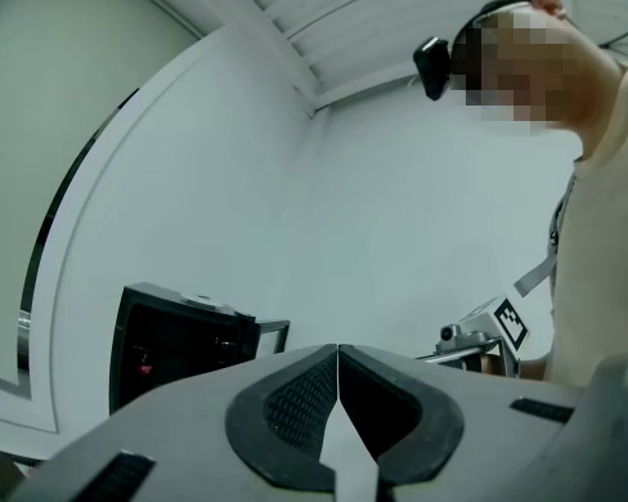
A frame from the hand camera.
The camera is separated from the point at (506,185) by 58.8 cm.
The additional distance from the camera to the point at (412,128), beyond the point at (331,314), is 13.5 cm.
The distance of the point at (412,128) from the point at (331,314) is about 118.6 cm.
